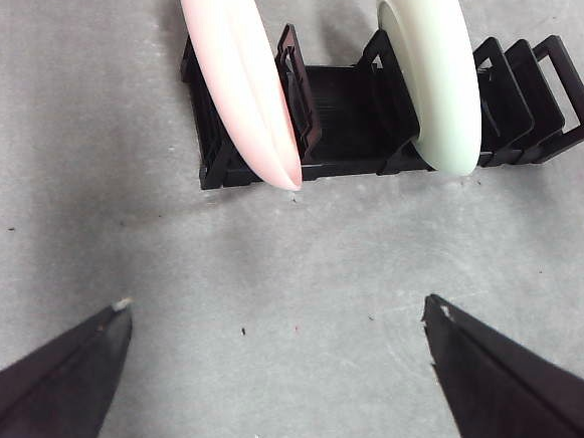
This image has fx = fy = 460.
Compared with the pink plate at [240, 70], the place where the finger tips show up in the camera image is lower.
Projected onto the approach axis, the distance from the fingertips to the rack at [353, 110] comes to 14 inches.
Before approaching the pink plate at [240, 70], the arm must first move 1 inch to the left and 2 inches up.
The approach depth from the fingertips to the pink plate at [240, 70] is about 6 inches.
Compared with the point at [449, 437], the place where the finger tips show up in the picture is higher.
